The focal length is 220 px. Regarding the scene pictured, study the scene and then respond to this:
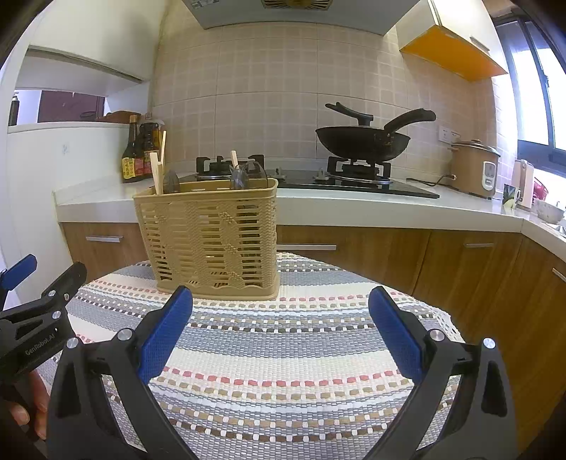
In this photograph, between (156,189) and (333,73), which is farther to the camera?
(333,73)

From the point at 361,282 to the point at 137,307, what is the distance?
1.089 ft

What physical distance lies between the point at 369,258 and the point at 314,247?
4.97 inches

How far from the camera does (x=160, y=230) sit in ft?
0.800

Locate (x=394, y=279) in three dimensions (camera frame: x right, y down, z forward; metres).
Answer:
(0.260, 0.113, 0.448)

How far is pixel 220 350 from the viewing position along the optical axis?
0.649ft

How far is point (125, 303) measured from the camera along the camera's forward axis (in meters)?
0.247

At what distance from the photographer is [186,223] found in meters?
0.237

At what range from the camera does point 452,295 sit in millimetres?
470

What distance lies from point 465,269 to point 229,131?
101.8 cm

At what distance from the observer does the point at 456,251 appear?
42.1 cm

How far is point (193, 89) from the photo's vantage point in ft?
2.608

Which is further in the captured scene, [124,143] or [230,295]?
[124,143]

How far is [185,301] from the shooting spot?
0.096 metres

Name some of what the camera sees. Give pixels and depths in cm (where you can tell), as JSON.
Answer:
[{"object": "black wok", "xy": [364, 139], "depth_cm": 52.4}, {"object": "rice cooker", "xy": [474, 167]}]

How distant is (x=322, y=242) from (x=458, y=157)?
88.2 centimetres

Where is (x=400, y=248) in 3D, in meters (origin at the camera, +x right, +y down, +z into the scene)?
(0.256, 0.039, 0.419)

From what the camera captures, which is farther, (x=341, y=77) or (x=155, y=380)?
(x=341, y=77)
